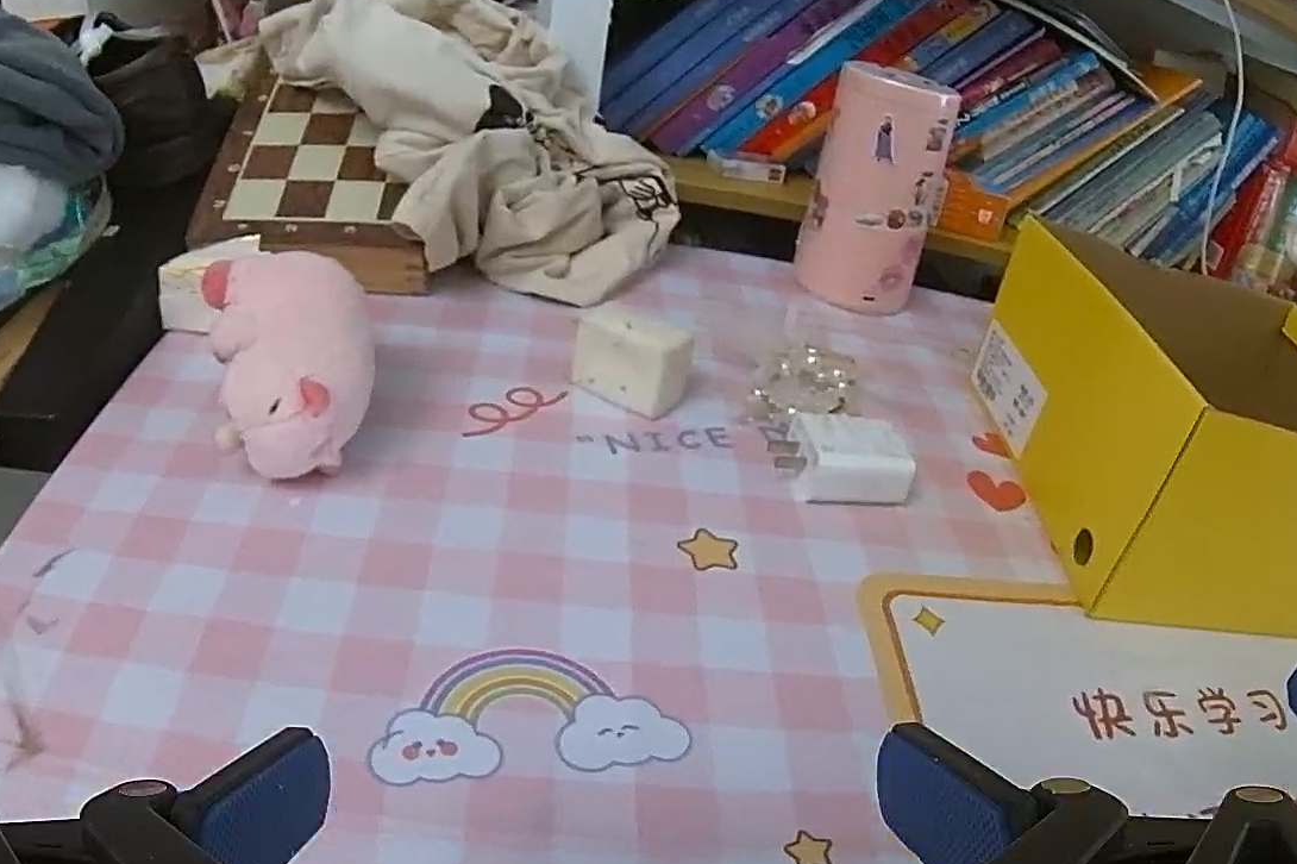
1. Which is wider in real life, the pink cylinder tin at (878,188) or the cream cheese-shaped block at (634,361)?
pink cylinder tin
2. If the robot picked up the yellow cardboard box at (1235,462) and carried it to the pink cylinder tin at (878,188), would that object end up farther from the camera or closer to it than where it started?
farther
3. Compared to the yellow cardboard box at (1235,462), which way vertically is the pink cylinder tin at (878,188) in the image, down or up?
up
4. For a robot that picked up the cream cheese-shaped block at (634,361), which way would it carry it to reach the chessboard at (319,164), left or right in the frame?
left
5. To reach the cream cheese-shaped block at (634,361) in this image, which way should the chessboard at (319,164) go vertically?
down
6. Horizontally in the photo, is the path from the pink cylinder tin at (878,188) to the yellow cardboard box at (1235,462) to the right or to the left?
right
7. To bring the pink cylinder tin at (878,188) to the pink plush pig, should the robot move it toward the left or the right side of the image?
left
